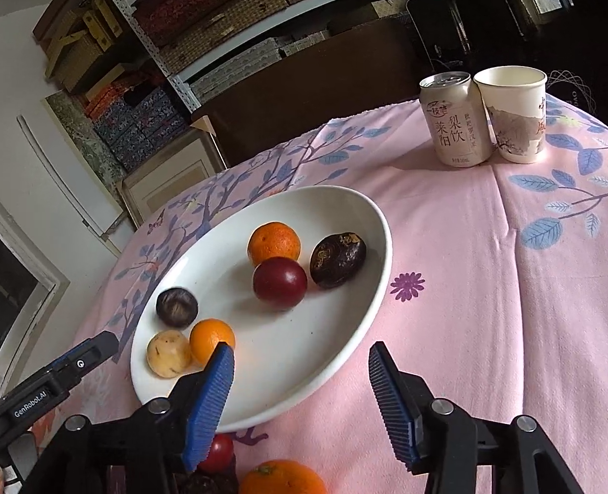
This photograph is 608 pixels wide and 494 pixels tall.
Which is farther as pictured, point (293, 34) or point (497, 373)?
point (293, 34)

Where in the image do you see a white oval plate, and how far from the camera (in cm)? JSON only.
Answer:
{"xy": [340, 330], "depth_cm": 19.2}

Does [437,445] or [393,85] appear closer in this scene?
[437,445]

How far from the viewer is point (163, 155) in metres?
1.195

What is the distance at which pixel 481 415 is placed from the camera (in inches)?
4.59

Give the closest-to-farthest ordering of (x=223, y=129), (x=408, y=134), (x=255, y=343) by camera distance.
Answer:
(x=255, y=343)
(x=408, y=134)
(x=223, y=129)

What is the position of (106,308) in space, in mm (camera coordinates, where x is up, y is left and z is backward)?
(-97, 332, -422)

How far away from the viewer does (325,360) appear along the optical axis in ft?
0.584

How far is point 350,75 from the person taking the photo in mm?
925

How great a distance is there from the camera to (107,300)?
0.438 m

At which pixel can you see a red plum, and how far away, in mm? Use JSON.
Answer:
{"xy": [280, 280], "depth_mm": 214}

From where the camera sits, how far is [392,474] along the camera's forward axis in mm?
117

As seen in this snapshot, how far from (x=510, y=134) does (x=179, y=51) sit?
3.897ft

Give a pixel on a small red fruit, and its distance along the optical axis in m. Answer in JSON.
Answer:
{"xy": [218, 453], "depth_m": 0.151}

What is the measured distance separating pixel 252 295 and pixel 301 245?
0.067m

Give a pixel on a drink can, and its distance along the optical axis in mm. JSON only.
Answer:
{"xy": [453, 120], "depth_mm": 238}

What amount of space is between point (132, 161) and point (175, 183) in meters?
0.406

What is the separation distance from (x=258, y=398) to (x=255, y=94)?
3.624 feet

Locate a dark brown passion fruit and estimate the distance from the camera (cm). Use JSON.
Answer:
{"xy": [176, 306], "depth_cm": 25.5}

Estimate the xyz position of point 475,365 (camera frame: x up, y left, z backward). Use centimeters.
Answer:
(-6.4, -9.6, -13.9)

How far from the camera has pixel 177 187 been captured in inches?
49.67

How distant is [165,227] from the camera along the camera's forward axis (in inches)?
21.89
